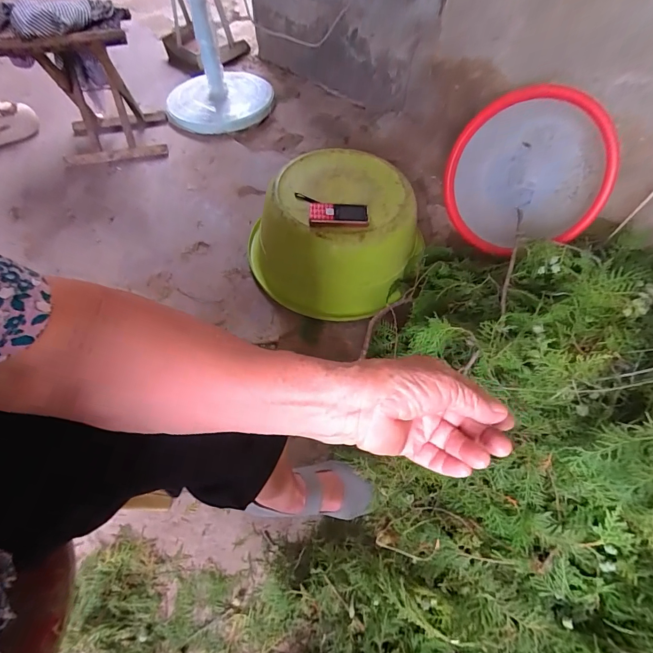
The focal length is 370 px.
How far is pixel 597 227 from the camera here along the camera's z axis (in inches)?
35.02

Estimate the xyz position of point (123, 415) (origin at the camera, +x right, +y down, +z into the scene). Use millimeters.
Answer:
(-139, 61, 249)

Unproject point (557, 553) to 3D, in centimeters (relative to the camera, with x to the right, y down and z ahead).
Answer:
(28.7, 28.2, 46.2)

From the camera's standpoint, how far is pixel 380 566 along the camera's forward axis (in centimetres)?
54.8

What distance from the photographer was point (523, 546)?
0.483m

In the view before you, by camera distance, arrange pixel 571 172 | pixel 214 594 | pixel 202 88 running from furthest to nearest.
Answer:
pixel 202 88
pixel 571 172
pixel 214 594

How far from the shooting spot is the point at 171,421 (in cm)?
24.9

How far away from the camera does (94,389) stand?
0.783 ft

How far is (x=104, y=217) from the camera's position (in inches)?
39.33

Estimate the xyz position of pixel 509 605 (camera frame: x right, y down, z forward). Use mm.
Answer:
(226, 346, 460)

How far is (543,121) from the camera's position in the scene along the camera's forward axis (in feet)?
2.794

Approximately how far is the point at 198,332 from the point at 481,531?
48.7 cm

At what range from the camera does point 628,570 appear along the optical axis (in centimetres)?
43.3

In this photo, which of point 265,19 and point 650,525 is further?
point 265,19

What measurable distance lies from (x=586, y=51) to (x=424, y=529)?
1044 millimetres

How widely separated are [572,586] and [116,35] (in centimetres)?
138.1

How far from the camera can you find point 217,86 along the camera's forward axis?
1.203 m

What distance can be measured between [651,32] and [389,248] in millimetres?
694

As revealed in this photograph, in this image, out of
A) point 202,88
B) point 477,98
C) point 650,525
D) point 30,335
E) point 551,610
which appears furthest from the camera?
point 202,88

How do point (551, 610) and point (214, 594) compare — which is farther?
point (214, 594)

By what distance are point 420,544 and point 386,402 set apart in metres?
0.424

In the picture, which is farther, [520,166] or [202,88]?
[202,88]

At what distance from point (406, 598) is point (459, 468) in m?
0.351
